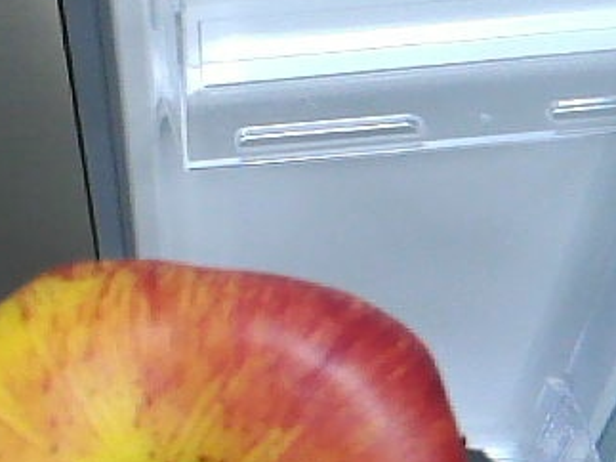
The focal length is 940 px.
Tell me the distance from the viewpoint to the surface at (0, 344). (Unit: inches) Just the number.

3.6

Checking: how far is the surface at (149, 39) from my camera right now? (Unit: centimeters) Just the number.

40.7

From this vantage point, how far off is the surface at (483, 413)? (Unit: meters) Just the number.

0.719

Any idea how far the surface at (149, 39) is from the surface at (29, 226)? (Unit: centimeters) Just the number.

158.6

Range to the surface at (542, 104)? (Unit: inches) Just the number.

17.3

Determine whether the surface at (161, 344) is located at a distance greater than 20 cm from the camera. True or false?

false

